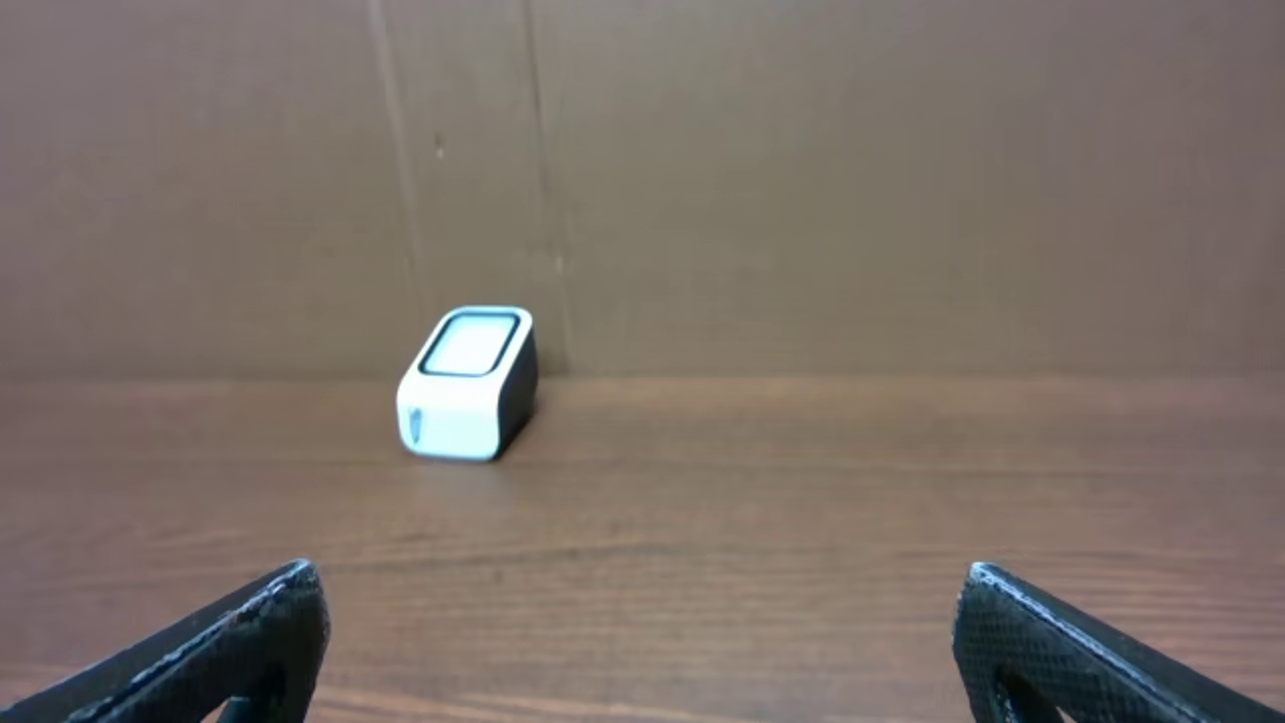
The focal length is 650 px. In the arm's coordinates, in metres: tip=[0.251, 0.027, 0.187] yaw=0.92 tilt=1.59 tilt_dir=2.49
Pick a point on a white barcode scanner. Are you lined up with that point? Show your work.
White barcode scanner: pixel (466, 390)
Spot straight below the gripper: below the picture
Offset right in the picture ≈ -0.144 m
Offset up in the picture ≈ 0.383 m
Picture right, in the arm's axes = (cos(yaw), sin(yaw)) = (cos(0.92), sin(0.92)) = (0.606, 0.796)
Picture up, in the arm's axes = (-sin(yaw), cos(yaw)) = (-0.796, 0.606)
Move = offset right × picture right + offset up × picture up = -0.144 × (0.606, 0.796) + 0.383 × (-0.796, 0.606) = (-0.392, 0.117) m
Target = tip + move = (0.251, 0.027) + (-0.392, 0.117) = (-0.141, 0.144) m
Distance to move = √((-0.392)² + 0.117²) = 0.409 m
Lined up (within 0.02 m)? 0.409 ≥ 0.02, so no
